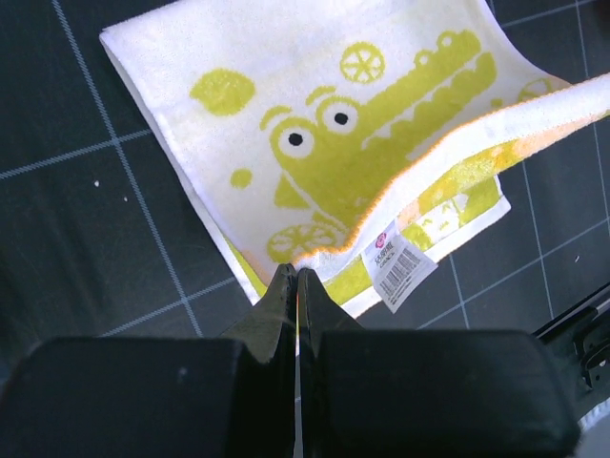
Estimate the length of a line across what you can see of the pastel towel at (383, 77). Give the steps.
True size ≈ 24.8 cm
Edges: (185, 188), (492, 18)
Size in the image = √((492 - 185)² + (188 - 18)²) = 351 px
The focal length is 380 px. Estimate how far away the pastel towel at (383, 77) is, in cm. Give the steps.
Depth = focal length × true size / size in the image = 380 × 24.8 / 351 = 26.8 cm
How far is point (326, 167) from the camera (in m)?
0.25
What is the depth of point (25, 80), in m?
0.21
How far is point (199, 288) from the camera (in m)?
0.25
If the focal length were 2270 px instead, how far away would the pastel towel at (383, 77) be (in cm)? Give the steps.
Depth = focal length × true size / size in the image = 2270 × 24.8 / 351 = 160.4 cm
